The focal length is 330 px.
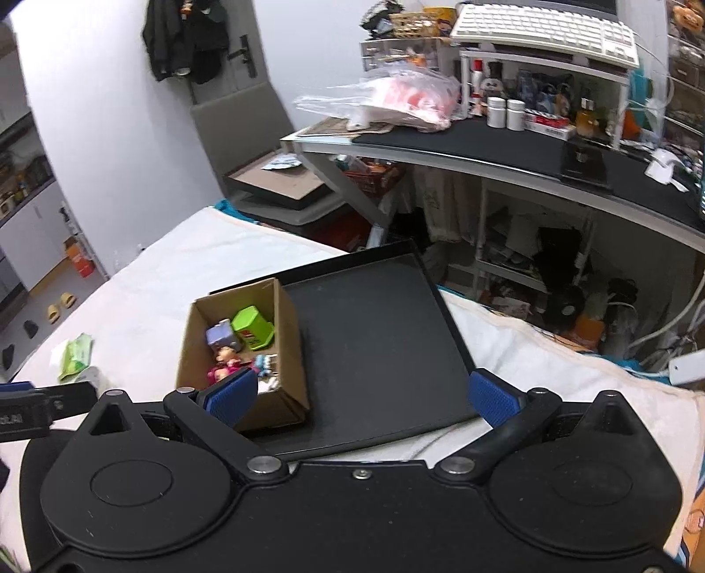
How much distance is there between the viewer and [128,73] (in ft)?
3.516

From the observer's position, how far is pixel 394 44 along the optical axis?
0.606m

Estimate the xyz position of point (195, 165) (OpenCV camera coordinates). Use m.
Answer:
(-0.969, -0.720, 1.631)

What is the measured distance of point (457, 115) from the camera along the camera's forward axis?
0.543 metres

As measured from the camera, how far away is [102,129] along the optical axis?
1117 mm

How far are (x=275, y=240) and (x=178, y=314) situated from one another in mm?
271

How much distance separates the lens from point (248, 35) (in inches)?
38.26

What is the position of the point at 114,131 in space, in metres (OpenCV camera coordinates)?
(-1.275, -0.819, 1.178)

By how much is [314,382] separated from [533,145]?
1.606 feet

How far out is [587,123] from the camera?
16.83 inches

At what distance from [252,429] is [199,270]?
441mm

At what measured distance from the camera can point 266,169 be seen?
1.008m

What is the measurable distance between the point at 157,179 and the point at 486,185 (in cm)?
166.4

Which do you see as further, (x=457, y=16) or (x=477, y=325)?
(x=457, y=16)

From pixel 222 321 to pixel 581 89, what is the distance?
86.7 centimetres

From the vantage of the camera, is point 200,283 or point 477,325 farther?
point 200,283

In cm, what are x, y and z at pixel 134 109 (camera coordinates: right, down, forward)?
(-119.4, -94.4, 120.9)

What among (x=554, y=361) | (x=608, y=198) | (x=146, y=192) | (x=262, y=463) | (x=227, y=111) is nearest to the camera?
(x=262, y=463)

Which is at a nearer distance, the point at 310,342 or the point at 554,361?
the point at 554,361

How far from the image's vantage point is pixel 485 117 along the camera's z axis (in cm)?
55.9

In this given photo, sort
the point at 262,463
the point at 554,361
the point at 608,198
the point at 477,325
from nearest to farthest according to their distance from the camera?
the point at 262,463 < the point at 608,198 < the point at 554,361 < the point at 477,325

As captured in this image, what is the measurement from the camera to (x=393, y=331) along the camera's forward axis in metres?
0.488

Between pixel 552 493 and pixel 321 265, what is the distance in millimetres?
559
